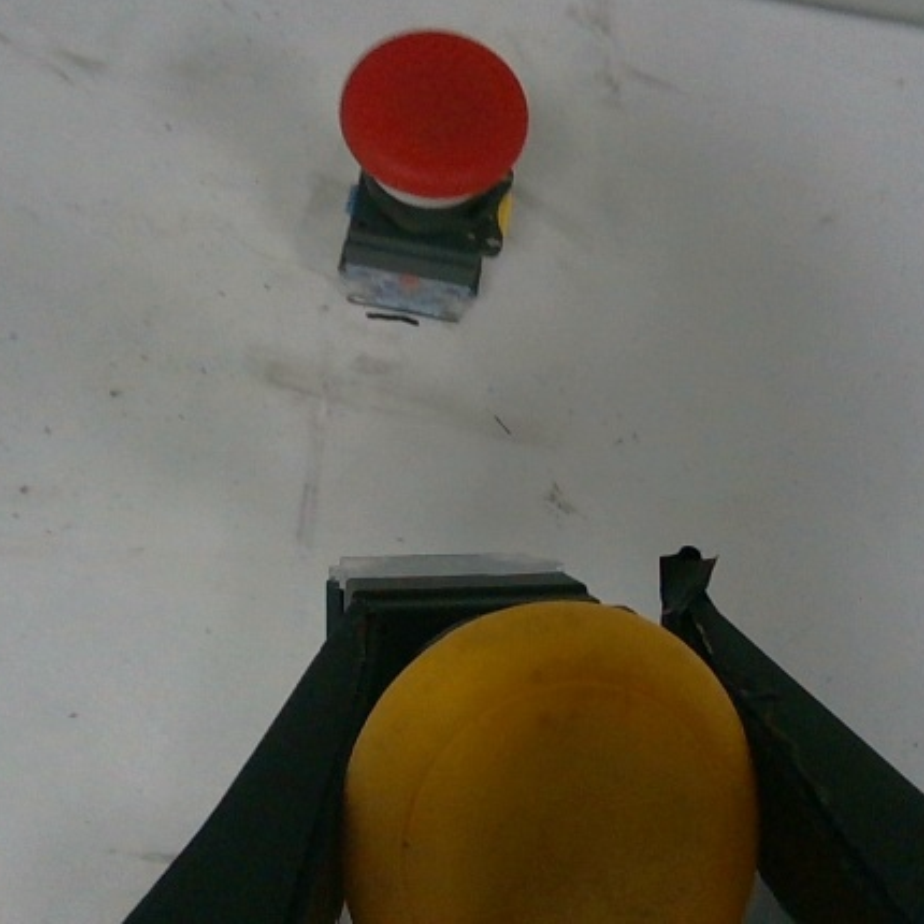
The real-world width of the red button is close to 3.9 cm.
